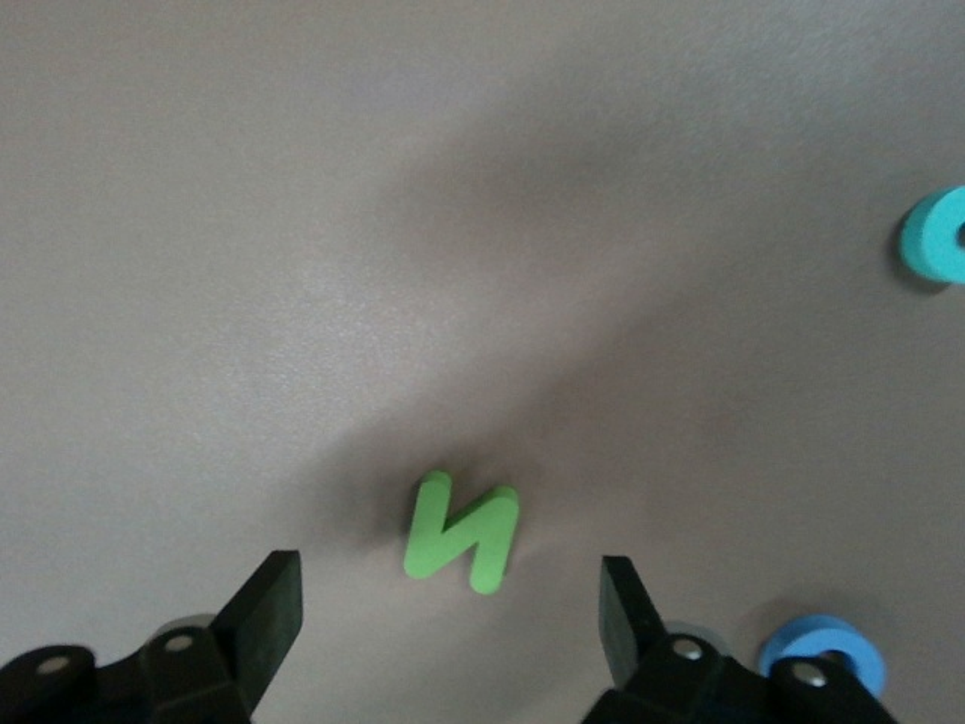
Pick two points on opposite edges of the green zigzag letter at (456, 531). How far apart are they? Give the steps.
Real span ≈ 3.0 cm
Edge pixels: (411, 521), (510, 543)
Span in pixels = √((510 − 411)² + (543 − 521)²) = 101 px
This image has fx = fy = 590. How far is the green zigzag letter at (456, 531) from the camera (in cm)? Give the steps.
Depth = focal length × real span ÷ span in pixels = 590 × 3.0 ÷ 101 = 17.5 cm
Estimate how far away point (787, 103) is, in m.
0.155
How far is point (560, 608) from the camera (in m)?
0.182
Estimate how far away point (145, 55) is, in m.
0.158
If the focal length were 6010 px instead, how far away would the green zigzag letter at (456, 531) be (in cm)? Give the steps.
Depth = focal length × real span ÷ span in pixels = 6010 × 3.0 ÷ 101 = 178.5 cm
